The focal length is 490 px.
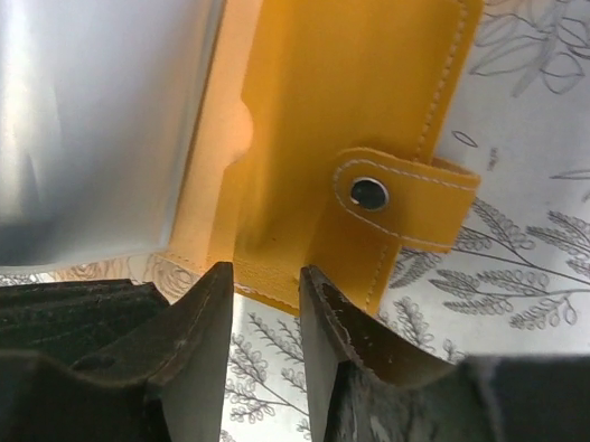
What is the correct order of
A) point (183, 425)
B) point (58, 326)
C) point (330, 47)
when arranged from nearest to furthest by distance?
point (183, 425) → point (58, 326) → point (330, 47)

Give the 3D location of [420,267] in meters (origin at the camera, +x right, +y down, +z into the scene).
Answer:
(0.037, 0.014, 0.146)

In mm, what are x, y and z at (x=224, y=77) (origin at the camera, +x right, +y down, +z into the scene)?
(-22, -44, 147)

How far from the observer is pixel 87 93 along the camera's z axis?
12.4 cm

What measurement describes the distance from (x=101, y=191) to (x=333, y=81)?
7.3 cm

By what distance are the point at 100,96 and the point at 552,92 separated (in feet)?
0.388

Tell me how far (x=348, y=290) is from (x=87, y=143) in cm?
8.7

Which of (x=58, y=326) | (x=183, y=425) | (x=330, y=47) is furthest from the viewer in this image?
(x=330, y=47)

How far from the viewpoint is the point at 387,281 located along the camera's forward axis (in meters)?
0.148

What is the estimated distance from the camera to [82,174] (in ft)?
0.427

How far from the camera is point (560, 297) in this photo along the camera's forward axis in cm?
13.5

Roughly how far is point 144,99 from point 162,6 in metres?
0.026

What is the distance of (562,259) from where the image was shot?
13.4 centimetres

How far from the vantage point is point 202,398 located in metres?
0.085

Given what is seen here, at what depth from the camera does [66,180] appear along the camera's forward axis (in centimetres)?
12.8

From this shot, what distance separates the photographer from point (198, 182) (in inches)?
6.22

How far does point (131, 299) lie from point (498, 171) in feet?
0.330

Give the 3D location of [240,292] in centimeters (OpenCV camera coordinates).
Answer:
(-1.9, 2.4, 16.5)

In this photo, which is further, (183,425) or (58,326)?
(58,326)

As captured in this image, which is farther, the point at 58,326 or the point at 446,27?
the point at 446,27

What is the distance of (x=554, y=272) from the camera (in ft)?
0.442

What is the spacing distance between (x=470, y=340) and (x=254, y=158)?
0.084m
